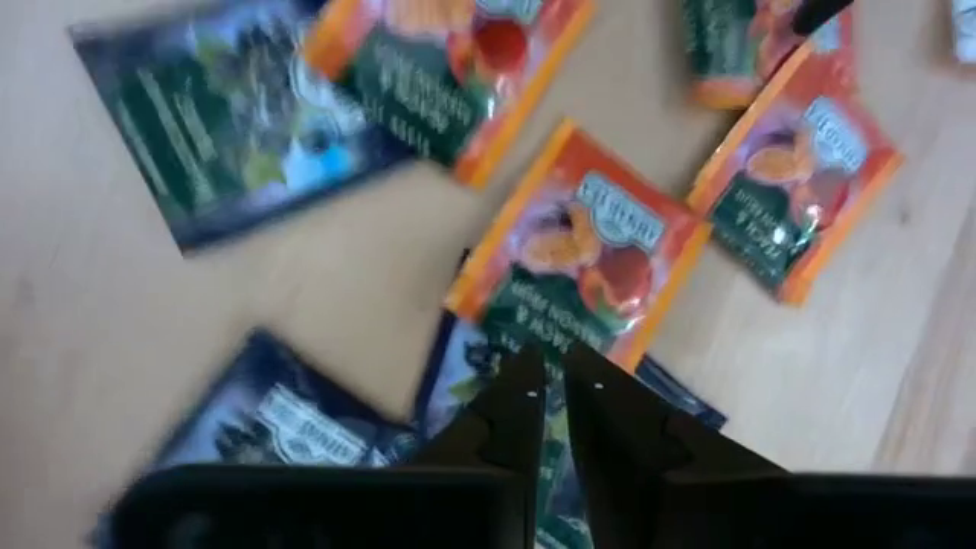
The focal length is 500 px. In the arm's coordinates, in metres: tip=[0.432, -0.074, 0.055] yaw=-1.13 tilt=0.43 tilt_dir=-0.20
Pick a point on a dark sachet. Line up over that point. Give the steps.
Dark sachet: pixel (456, 359)
Going straight down, the gripper lands at: (485, 340)
Offset right in the image ~ -0.007 m
Offset up in the image ~ -0.006 m
Image right, in the arm's axes = (cos(yaw), sin(yaw)) = (cos(-1.13), sin(-1.13)) = (0.427, -0.904)
Image up, in the arm's axes = (-sin(yaw), cos(yaw)) = (0.904, 0.427)
Move = offset right * image right + offset up * image up = -0.007 * (0.427, -0.904) + (-0.006) * (0.904, 0.427) = (-0.008, 0.004) m
Goal = tip + move = (0.432, -0.074) + (-0.008, 0.004) = (0.424, -0.070) m
Distance to move = sqrt((-0.008)**2 + 0.004**2) = 0.009 m
Already lined up (within 0.02 m)? 0.009 < 0.02, so yes
